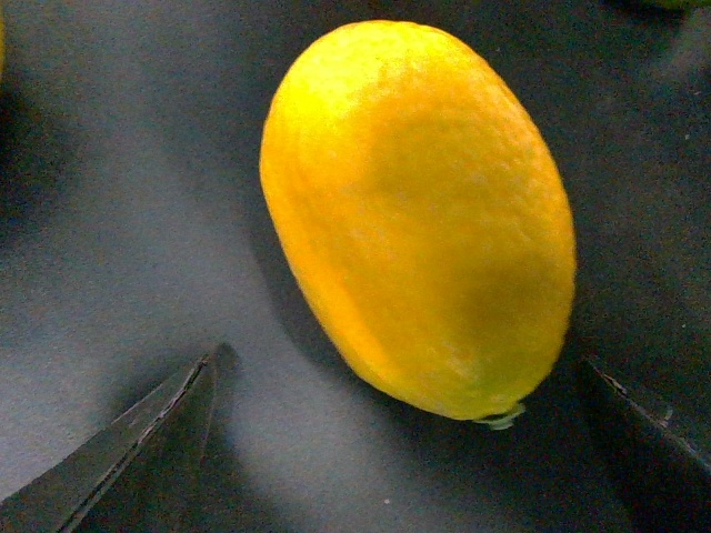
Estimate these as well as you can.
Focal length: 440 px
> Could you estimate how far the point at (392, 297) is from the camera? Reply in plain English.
The point at (392, 297) is at a depth of 7.7 cm.
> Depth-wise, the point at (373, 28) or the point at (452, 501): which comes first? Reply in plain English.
Of the point at (373, 28) and the point at (452, 501), nearest the camera position is the point at (373, 28).
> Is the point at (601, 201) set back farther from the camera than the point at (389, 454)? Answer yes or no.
Yes.
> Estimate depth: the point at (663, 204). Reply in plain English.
The camera is separated from the point at (663, 204) by 13.9 cm.
